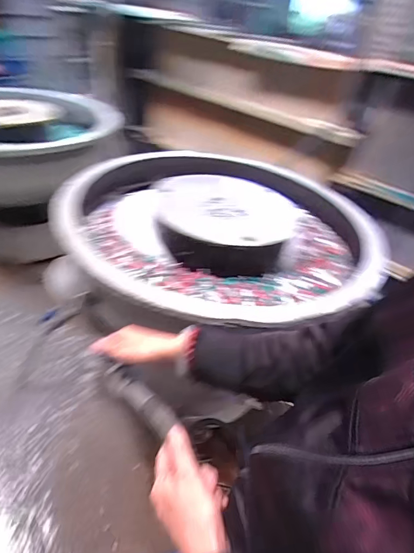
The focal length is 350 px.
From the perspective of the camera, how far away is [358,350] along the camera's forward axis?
300 millimetres

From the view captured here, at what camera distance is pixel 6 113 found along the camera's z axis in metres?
1.87

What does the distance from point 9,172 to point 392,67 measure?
1993 mm

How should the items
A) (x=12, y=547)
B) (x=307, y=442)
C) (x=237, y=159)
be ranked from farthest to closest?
(x=237, y=159) > (x=12, y=547) > (x=307, y=442)

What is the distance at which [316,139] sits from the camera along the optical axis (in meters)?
2.12

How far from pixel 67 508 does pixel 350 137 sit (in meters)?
2.21

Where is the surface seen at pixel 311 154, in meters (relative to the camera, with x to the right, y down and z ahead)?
(0.651, -0.762, 2.215)

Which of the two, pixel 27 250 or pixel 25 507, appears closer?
pixel 25 507

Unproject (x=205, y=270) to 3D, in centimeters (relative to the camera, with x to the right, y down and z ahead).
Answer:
(-0.5, -1.8, 100.8)

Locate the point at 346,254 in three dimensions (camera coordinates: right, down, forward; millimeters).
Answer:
(477, -74, 1209)

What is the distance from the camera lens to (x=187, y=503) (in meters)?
0.32

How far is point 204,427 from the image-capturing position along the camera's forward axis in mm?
1305

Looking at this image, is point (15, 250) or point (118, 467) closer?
point (118, 467)

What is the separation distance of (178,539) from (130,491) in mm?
1113

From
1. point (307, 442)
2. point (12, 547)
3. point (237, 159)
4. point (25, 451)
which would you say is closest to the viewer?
point (307, 442)

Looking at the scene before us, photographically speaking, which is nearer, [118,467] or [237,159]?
[118,467]

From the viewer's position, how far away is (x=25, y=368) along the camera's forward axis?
5.116 ft

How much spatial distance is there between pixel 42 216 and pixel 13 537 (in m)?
1.43

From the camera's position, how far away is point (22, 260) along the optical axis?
6.776 ft

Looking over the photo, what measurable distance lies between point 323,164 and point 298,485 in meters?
2.34

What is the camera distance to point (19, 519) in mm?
1142

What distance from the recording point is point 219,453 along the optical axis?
4.420 ft

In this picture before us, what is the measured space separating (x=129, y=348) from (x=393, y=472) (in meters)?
0.36
